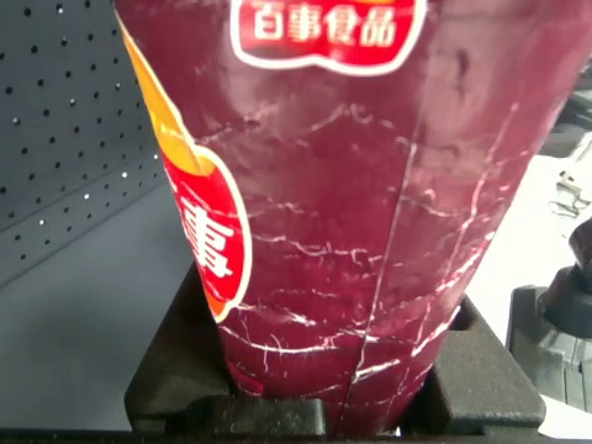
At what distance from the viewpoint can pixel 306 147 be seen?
4.2 centimetres

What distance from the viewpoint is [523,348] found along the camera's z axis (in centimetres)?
50.3

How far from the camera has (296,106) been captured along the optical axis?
0.040 m

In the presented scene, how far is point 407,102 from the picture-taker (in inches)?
1.55

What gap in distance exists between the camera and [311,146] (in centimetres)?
4.2

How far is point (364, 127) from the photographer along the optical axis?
0.132ft

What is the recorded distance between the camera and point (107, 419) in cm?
26.4

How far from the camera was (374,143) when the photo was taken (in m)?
0.041

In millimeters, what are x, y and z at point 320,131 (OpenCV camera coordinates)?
(2, -9, 40)

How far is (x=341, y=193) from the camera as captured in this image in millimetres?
44
